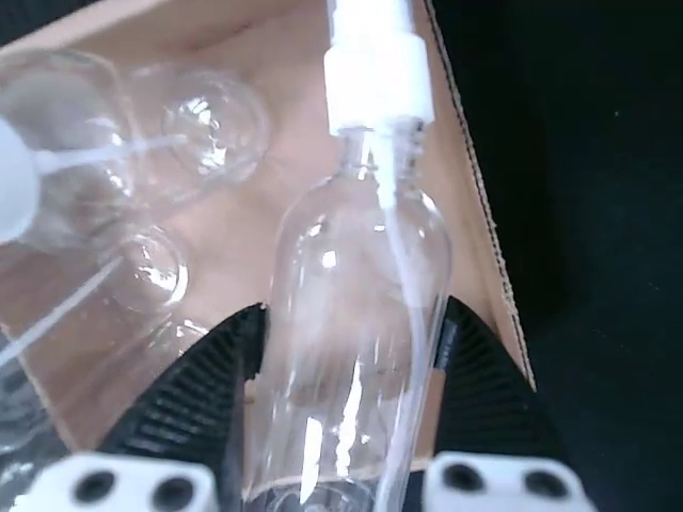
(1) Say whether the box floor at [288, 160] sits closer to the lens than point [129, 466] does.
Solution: nope
